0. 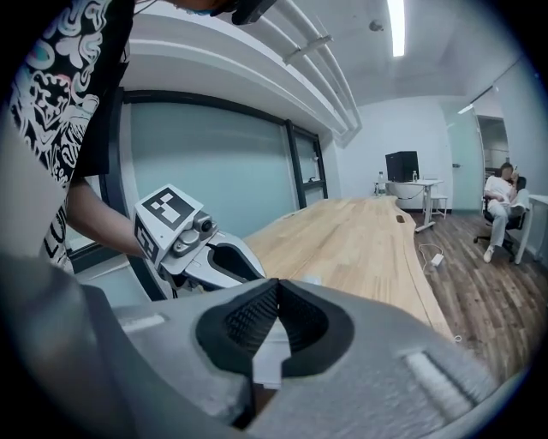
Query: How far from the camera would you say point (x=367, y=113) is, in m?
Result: 2.18 meters.
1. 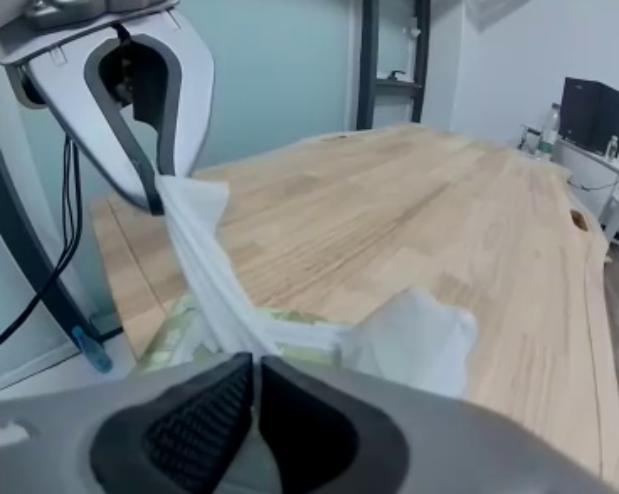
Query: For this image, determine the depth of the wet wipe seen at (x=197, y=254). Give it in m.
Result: 0.10 meters.
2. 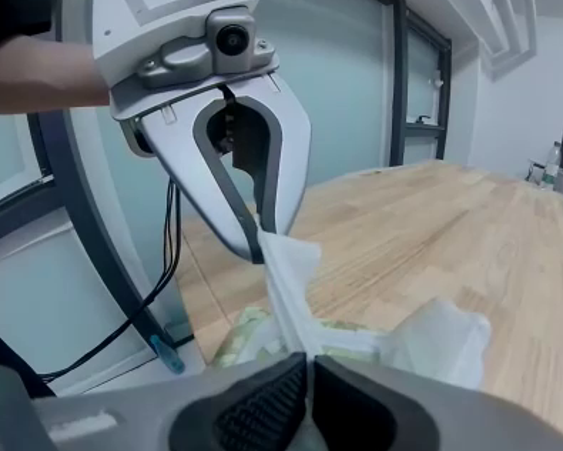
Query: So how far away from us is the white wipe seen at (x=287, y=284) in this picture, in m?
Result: 0.10 meters.
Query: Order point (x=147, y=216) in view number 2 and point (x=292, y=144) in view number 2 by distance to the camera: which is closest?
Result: Point (x=292, y=144) in view number 2.
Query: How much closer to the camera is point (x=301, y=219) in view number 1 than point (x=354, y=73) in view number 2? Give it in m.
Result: 0.74 meters.
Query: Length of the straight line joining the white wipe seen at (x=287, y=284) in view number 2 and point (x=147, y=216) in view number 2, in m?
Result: 0.84 meters.
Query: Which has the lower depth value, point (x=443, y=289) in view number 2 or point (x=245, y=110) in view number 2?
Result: Point (x=245, y=110) in view number 2.
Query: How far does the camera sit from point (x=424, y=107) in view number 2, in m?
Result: 1.59 meters.
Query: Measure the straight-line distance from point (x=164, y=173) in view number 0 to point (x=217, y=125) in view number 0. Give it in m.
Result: 0.59 meters.
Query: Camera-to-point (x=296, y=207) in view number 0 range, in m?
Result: 1.79 meters.
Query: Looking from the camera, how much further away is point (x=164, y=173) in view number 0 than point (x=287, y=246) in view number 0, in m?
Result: 0.17 meters.
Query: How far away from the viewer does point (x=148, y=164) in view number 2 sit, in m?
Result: 0.72 meters.
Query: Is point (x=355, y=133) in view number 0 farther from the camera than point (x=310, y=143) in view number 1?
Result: Yes.
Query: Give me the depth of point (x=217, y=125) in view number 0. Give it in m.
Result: 0.90 meters.
